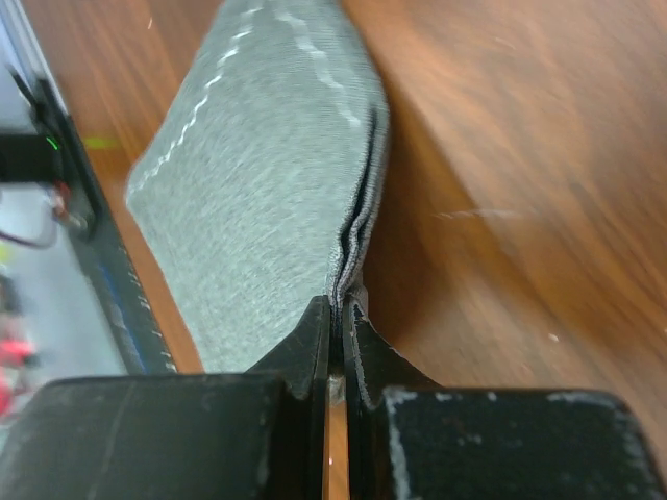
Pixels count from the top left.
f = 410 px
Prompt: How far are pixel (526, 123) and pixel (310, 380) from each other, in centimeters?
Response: approx. 13.5cm

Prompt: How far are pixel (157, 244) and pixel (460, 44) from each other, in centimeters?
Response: approx. 28.7cm

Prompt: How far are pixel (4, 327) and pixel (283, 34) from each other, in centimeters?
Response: approx. 94.4cm

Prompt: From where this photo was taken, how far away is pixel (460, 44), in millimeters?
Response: approx. 168mm

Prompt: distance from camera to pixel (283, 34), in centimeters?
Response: approx. 22.6cm

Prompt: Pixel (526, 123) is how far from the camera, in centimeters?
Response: approx. 15.7cm

